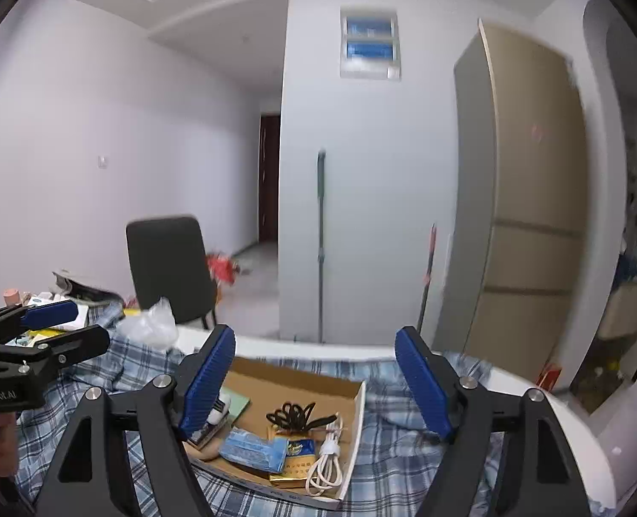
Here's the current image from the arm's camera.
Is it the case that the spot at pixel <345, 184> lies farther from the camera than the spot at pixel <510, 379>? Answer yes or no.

Yes

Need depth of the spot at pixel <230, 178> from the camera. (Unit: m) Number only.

3.18

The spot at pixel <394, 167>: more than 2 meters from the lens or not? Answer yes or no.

No

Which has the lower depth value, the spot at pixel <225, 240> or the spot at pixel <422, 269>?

spot at pixel <422, 269>

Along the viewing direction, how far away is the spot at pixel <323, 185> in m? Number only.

1.31

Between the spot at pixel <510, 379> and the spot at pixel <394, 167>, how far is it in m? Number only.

1.12

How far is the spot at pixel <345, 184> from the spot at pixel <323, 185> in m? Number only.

0.11

